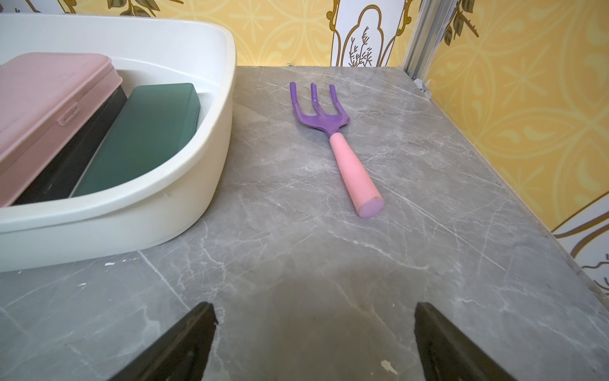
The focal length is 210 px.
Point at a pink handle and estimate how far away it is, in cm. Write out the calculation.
Location: (366, 199)
Opposite edges: (343, 179), (365, 169)
Size in the image = √((365 - 343)² + (179 - 169)²) = 24 px
Actual size ≈ 2.3 cm
Distance = focal length × actual size / size in the image = 210 × 2.3 / 24 = 20.1 cm
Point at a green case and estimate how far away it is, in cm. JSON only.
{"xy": [153, 129], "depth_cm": 21.7}
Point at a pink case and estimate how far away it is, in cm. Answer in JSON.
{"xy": [55, 88], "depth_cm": 19.7}
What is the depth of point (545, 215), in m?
0.266
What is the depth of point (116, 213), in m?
0.117
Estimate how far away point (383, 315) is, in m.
0.157
